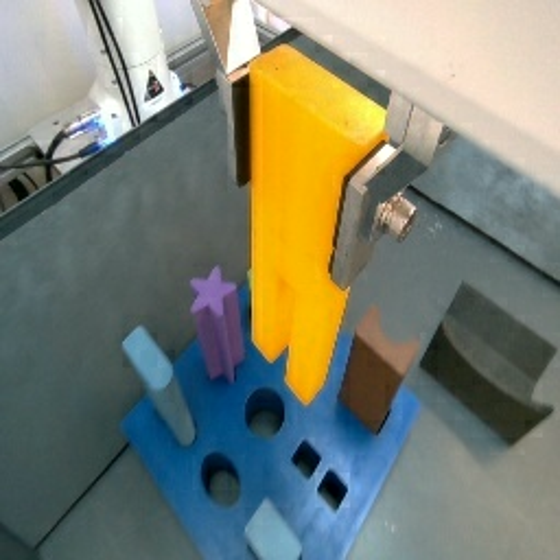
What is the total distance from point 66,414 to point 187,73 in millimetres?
694

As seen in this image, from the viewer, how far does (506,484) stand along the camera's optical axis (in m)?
0.375

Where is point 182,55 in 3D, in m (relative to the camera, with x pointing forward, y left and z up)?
(0.864, 0.230, 0.432)

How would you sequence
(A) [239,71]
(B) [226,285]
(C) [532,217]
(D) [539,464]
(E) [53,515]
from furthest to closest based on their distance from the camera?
1. (C) [532,217]
2. (D) [539,464]
3. (E) [53,515]
4. (B) [226,285]
5. (A) [239,71]

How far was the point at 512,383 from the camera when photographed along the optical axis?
0.424 metres

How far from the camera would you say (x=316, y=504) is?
1.058ft

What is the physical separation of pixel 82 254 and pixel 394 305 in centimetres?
40.3

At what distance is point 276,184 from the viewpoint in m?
0.148

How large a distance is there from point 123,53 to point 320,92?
0.491 m

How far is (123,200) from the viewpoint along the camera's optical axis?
0.392 metres

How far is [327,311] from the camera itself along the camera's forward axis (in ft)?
0.529

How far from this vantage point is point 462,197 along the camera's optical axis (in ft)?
1.821

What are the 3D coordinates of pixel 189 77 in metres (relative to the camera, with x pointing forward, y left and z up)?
(0.836, 0.206, 0.377)

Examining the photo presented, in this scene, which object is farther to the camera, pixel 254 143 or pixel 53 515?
pixel 53 515

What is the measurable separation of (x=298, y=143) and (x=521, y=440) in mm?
428

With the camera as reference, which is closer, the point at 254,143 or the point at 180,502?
the point at 254,143

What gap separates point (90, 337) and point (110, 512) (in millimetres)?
143

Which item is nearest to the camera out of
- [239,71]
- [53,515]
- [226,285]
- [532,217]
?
[239,71]

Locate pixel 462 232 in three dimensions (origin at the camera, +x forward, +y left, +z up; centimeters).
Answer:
(55.4, -30.8, 6.1)

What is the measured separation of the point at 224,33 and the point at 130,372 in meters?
0.345

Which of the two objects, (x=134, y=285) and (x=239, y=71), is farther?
(x=134, y=285)

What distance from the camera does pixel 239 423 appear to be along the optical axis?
36.0cm

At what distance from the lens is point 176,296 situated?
0.424m
